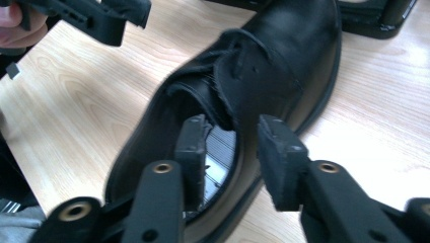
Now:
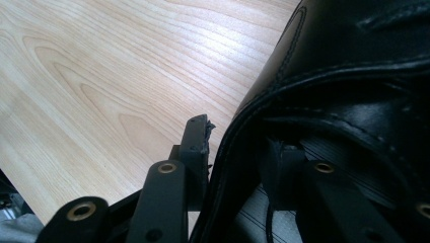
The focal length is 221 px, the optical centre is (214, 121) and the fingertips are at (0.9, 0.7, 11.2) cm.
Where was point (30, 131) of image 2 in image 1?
[48, 135]
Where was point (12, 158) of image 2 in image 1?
[28, 155]
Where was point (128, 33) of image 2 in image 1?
[128, 74]
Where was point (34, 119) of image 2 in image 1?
[53, 128]
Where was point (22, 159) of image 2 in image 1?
[36, 155]
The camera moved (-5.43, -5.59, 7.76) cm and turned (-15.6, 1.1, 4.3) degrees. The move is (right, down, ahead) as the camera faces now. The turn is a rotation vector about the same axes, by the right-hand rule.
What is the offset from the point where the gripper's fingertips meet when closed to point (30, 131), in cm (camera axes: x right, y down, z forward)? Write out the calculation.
Match in image 1: (48, 135)
Lens distortion: small
Without the rotation = (48, 135) rotated by (15.6, -1.1, -4.3) degrees = (38, 87)
Disparity in y = 87 - 131 = -44 px
Pixels from centre = 87 - 121 = -34 px
Depth = (focal length * move down - pixels from centre * move ahead) / disparity = (221 * (-5.59) - (-34) * 7.76) / (-44) = (-1235.39 - (-263.84)) / (-44) = -971.55 / (-44) = 22.1 cm
Right of the camera = (x - centre x) * depth / focal length = (30 - 214) * 22.1 / 221 = -18.4 cm
Down from the camera = (y - centre y) * depth / focal length = (131 - 121) * 22.1 / 221 = 1.0 cm
From the fingertips = (right, down, depth) - fingertips = (-18.4, 1.0, 22.1) - (0.9, 0.7, 11.2) = (-19.3, 0.3, 10.9) cm
Is that point where the fingertips would close? no
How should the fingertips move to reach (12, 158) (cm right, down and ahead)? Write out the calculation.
Match in image 1: (28, 155)
Lens distortion: small
Without the rotation = (28, 155) rotated by (15.6, -1.1, -4.3) degrees = (24, 109)
Disparity in y = 109 - 158 = -49 px
Pixels from centre = 109 - 121 = -12 px
Depth = (focal length * move down - pixels from centre * move ahead) / disparity = (221 * (-5.59) - (-12) * 7.76) / (-49) = (-1235.39 - (-93.12)) / (-49) = -1142.27 / (-49) = 23.3 cm
Right of the camera = (x - centre x) * depth / focal length = (12 - 214) * 23.3 / 221 = -21.3 cm
Down from the camera = (y - centre y) * depth / focal length = (158 - 121) * 23.3 / 221 = 3.9 cm
From the fingertips = (right, down, depth) - fingertips = (-21.3, 3.9, 23.3) - (0.9, 0.7, 11.2) = (-22.2, 3.2, 12.1) cm
Is that point where the fingertips would close? no
